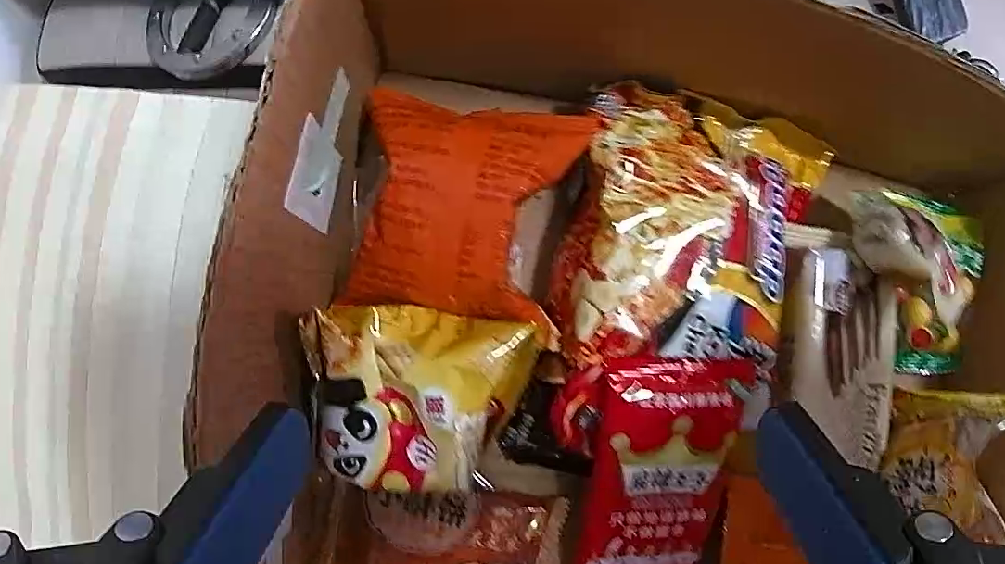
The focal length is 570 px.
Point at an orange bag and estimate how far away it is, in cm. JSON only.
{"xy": [451, 206], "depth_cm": 17.7}
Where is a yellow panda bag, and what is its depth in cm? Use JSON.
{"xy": [414, 401], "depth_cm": 16.9}
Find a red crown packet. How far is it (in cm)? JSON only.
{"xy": [646, 493], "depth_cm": 18.9}
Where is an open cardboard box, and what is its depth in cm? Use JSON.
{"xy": [618, 20], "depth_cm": 16.8}
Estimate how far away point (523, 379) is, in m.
0.178
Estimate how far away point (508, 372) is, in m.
0.175
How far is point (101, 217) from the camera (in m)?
0.207
